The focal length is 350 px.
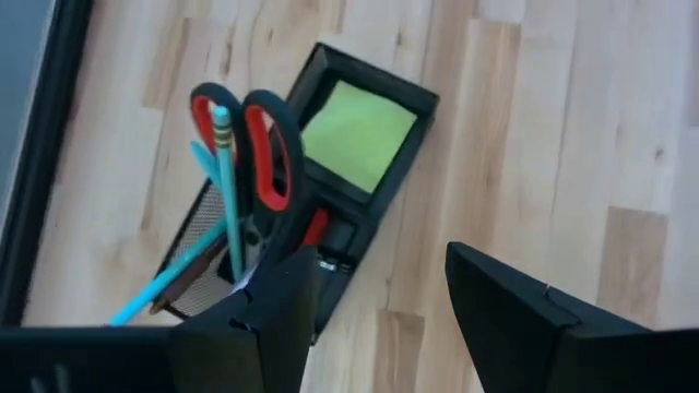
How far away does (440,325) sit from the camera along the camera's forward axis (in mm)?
290

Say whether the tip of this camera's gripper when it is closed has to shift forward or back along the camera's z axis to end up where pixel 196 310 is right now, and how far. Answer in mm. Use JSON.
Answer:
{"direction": "forward", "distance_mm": 101}

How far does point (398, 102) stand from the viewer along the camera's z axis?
0.958ft

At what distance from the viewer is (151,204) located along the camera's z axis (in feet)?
1.052

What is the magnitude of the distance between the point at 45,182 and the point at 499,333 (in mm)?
406

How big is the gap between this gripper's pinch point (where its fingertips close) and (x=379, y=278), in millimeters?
194

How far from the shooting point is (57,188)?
0.330m

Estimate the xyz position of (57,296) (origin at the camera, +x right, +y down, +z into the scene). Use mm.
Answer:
(-270, 89, 321)

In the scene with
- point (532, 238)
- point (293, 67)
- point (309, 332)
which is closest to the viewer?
point (309, 332)

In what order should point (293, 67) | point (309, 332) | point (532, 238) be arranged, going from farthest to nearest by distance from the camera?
point (293, 67) → point (532, 238) → point (309, 332)

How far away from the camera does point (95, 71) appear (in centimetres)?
33.6

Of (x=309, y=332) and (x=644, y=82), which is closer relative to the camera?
(x=309, y=332)

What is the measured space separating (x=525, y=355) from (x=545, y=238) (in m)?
0.255

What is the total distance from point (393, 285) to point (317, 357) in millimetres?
89

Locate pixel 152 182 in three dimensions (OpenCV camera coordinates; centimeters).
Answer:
(-18.3, -1.5, 32.2)

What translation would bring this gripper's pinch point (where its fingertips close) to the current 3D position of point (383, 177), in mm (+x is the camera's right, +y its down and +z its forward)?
(16, -37, 184)

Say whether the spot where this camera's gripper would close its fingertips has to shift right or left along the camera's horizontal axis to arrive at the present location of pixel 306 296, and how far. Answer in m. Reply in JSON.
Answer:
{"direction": "left", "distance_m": 0.021}

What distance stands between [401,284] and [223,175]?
0.571 feet

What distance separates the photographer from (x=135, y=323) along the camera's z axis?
0.312 meters

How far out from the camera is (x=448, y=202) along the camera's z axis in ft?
0.976

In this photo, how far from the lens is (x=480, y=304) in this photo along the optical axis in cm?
8.3

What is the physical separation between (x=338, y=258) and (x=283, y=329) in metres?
0.228

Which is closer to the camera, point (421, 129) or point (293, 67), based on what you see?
point (421, 129)

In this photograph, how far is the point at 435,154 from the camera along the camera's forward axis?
0.302m

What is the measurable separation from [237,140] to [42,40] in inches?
12.26

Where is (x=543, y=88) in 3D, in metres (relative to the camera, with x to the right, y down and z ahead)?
(0.163, -0.094, 0.298)

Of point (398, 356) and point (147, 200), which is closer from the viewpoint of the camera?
point (398, 356)
